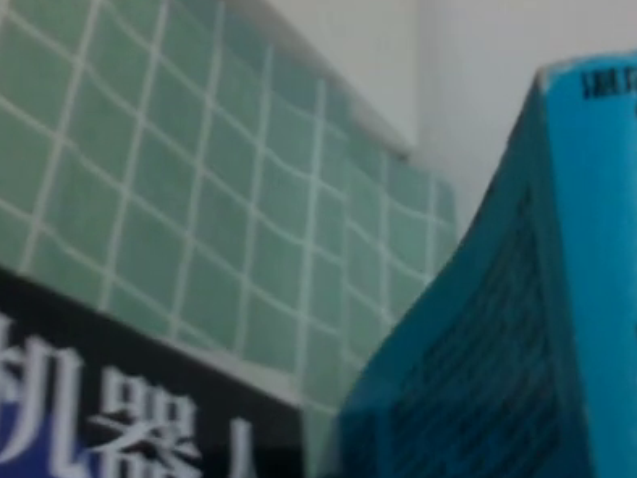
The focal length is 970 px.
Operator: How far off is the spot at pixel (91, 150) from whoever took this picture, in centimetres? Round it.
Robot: 42 centimetres.
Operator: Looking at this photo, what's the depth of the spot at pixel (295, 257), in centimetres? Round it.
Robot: 52 centimetres.
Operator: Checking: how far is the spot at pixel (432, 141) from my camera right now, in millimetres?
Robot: 733 millimetres.
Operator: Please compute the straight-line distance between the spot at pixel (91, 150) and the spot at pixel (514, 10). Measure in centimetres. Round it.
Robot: 43 centimetres.
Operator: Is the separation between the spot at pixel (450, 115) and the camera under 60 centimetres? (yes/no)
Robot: No.
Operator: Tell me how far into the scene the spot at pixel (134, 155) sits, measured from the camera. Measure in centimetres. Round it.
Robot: 44 centimetres.
